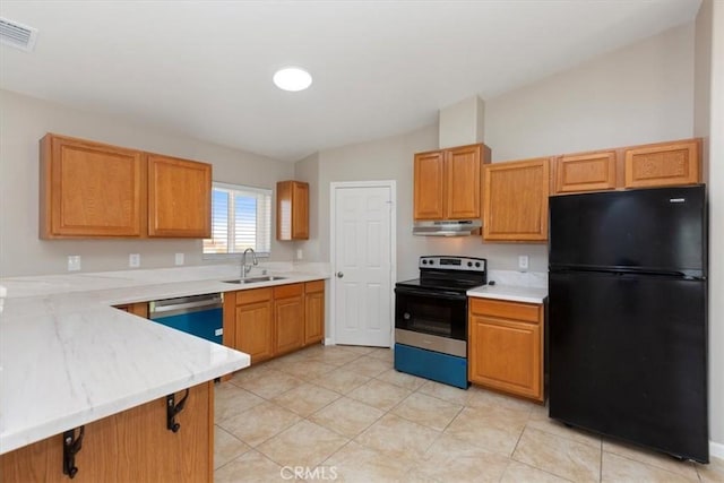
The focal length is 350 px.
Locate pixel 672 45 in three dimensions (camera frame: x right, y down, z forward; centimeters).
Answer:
(236, -149, 267)

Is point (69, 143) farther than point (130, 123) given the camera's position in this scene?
No

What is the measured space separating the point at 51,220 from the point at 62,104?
0.97 metres

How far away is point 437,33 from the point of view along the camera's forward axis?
2453 millimetres

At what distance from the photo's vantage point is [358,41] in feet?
8.07

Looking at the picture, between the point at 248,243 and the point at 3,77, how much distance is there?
95.3 inches

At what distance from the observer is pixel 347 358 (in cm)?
386

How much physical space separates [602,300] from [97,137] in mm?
4011

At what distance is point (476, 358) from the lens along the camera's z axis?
299cm

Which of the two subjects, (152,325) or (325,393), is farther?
(325,393)

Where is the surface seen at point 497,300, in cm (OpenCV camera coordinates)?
(111, 48, 288)

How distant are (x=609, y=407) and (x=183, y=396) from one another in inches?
96.6

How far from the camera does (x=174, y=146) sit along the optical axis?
11.4 feet

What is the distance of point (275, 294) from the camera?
12.1 feet

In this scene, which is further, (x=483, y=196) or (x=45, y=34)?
(x=483, y=196)

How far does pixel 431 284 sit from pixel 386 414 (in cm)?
126

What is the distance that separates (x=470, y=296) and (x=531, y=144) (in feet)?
5.09

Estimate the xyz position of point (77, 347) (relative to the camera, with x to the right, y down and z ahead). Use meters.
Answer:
(-1.09, 0.41, 1.34)

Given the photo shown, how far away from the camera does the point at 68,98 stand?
270 centimetres

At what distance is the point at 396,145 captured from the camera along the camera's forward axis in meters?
4.12

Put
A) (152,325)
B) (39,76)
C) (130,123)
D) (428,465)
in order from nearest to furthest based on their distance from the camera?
(152,325), (428,465), (39,76), (130,123)

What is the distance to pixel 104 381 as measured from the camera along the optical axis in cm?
103

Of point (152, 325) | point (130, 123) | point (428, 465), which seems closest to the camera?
point (152, 325)
